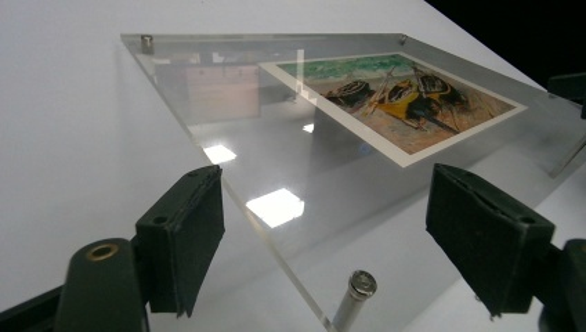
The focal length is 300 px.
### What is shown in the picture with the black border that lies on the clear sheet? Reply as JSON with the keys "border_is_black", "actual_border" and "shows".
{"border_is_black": false, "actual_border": "white", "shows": "boats on a shore"}

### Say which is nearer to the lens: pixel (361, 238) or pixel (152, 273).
pixel (152, 273)

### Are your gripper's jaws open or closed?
Open

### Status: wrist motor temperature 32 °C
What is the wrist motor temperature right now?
The wrist motor temperature is 32 °C.

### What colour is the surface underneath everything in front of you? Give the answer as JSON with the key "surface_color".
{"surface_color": "white"}

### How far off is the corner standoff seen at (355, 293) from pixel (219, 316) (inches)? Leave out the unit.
3.1

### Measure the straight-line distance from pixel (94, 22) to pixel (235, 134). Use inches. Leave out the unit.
5.8

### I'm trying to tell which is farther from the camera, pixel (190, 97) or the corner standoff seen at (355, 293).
pixel (190, 97)

